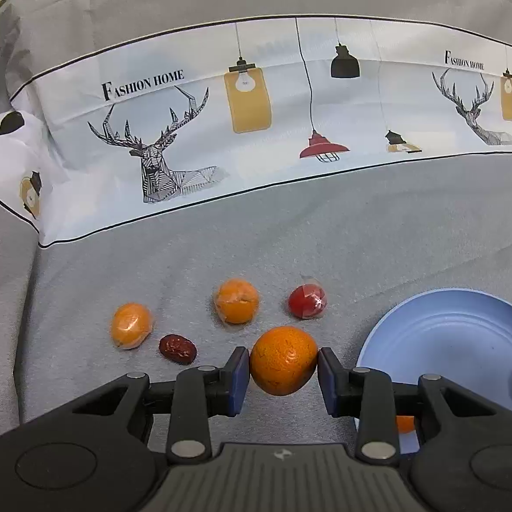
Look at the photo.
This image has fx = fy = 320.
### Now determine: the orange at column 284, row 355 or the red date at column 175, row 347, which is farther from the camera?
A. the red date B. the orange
A.

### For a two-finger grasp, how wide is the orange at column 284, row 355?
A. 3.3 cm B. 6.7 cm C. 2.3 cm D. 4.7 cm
A.

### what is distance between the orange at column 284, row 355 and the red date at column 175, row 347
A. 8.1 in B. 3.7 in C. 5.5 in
C.

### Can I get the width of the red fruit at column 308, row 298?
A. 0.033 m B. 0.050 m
A.

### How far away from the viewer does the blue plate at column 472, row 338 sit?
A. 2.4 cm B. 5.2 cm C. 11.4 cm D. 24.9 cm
D.

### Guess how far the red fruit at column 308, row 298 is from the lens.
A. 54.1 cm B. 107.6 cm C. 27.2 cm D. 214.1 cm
C.

